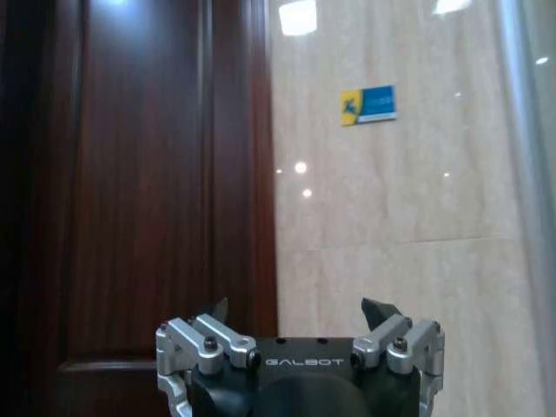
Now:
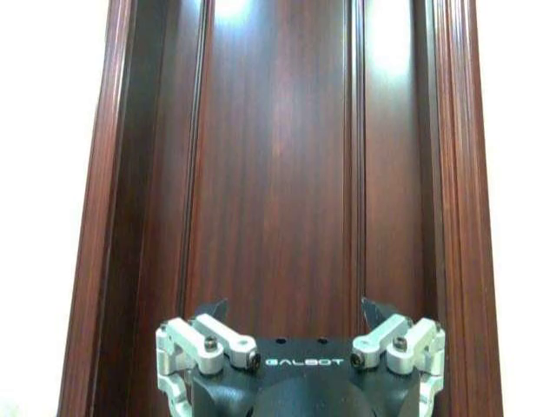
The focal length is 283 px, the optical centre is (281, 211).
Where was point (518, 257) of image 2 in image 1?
[296, 263]
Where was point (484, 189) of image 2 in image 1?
[272, 216]
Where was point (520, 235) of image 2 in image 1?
[298, 247]
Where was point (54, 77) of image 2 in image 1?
out of view
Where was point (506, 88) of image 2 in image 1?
[294, 139]
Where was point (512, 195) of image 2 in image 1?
[294, 218]
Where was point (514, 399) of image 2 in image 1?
hidden
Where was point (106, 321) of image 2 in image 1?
out of view
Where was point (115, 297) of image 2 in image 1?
out of view
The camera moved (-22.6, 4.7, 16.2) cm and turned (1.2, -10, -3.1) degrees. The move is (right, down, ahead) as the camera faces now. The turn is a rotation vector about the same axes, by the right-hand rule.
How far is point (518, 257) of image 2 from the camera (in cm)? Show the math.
Match in image 1: (296, 263)
Lens distortion: small, but non-square pixels can throw off triangulation
Depth ~ 42.3 cm
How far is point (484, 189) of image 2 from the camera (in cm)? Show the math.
Match in image 1: (272, 216)
Lens distortion: small
Corrected for the turn = (272, 216) rotated by (-1.2, 10, 3.1) degrees = (321, 223)
Disparity in x = 321 - 484 = -163 px
Pixels from centre = 321 - 281 = 40 px
Depth = (focal length * move right - pixels from centre * move ahead) / disparity = (283 * (-22.6) - 40 * 16.2) / (-163) = (-6395.8 - 648) / (-163) = -7043.8 / (-163) = 43.2 cm
